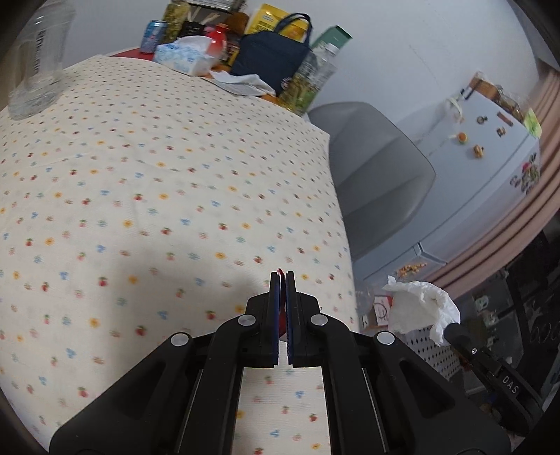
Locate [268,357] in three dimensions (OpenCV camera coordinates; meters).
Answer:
(-0.004, 0.047, 0.065)

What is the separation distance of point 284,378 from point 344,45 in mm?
1082

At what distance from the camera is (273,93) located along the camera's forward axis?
1.819 feet

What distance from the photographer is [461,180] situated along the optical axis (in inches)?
28.46

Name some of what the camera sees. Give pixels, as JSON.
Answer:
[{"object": "fridge", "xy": [483, 164]}]

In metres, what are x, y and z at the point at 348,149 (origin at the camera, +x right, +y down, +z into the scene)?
(0.225, -0.246, 0.651)

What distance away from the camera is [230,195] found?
0.234 m

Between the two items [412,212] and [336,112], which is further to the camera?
[336,112]

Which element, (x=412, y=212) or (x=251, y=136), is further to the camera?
(x=412, y=212)

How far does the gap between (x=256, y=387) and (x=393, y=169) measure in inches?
24.91

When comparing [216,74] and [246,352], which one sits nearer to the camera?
[246,352]

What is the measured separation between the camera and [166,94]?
0.975 ft

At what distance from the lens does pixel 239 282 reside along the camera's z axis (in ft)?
0.587

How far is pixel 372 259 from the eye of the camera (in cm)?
114.0

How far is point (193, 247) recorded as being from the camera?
0.175 m

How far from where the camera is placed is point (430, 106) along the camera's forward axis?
82.0 cm

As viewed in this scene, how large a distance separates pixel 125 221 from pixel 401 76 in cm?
117.9

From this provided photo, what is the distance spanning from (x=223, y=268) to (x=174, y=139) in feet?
0.603
